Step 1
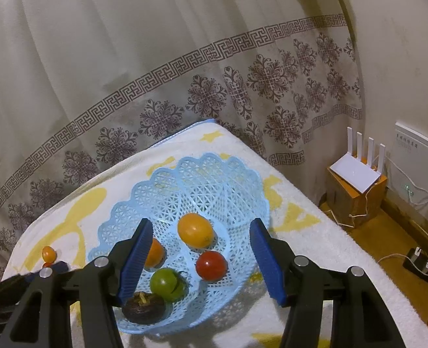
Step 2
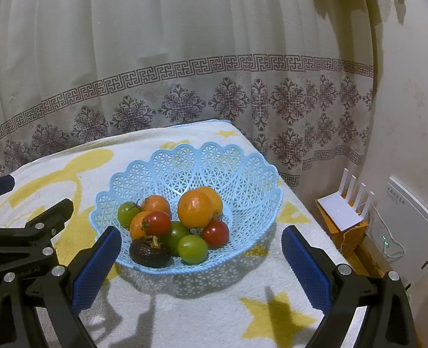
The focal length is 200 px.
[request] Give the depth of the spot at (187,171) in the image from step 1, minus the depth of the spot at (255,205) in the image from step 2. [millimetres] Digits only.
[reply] 43
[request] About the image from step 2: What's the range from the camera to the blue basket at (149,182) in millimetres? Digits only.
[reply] 285
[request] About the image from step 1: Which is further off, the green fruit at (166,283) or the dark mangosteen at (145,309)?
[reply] green fruit
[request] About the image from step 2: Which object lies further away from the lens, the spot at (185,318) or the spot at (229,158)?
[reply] spot at (229,158)
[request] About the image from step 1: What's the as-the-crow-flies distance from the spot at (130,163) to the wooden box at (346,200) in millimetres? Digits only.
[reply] 840
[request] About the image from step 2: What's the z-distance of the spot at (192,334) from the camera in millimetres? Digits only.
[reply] 127
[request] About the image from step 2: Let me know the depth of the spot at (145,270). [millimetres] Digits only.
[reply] 136
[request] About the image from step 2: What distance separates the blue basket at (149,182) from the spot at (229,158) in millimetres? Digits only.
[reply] 123
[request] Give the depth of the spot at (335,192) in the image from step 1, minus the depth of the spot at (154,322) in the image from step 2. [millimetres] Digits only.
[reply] 682
